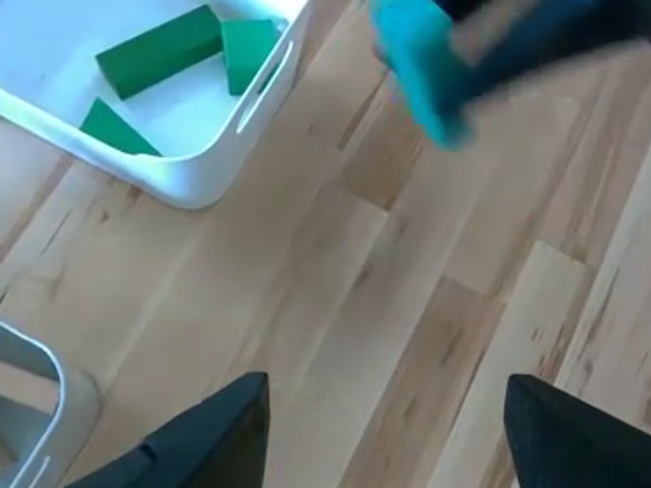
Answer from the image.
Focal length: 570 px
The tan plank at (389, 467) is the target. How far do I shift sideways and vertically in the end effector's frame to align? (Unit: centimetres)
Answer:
Right 1.4 centimetres / down 13.6 centimetres
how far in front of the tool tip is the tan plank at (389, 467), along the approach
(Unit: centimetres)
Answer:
Around 16.6 centimetres
